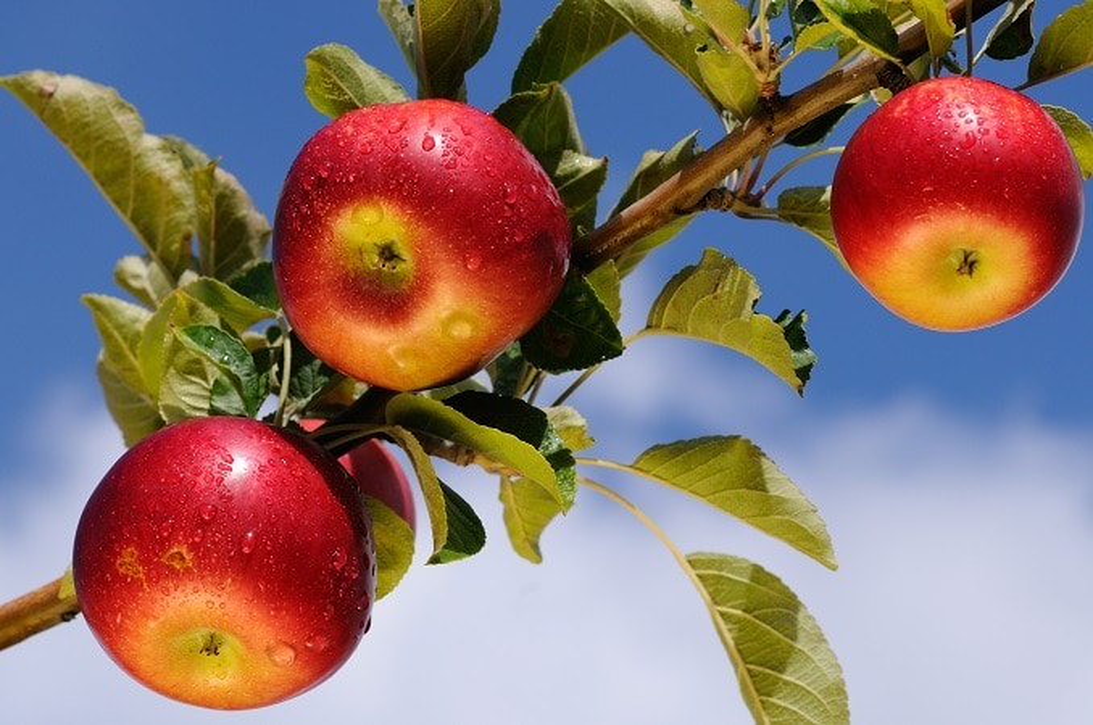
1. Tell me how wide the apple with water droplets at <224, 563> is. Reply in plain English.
Side to side, the width of the apple with water droplets at <224, 563> is about 0.073 meters.
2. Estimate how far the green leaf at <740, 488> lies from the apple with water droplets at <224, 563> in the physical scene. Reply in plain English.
The distance of the apple with water droplets at <224, 563> from the green leaf at <740, 488> is about 0.153 meters.
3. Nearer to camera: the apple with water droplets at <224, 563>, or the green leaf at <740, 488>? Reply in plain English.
Of the green leaf at <740, 488> and the apple with water droplets at <224, 563>, the one nearer the lens is the apple with water droplets.
